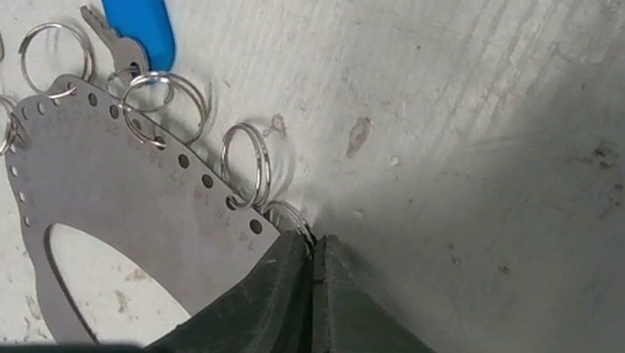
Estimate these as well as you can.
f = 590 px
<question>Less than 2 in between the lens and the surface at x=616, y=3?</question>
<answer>No.</answer>
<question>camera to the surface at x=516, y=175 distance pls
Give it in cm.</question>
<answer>~12.4 cm.</answer>
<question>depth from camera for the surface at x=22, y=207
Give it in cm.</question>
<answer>~22.3 cm.</answer>
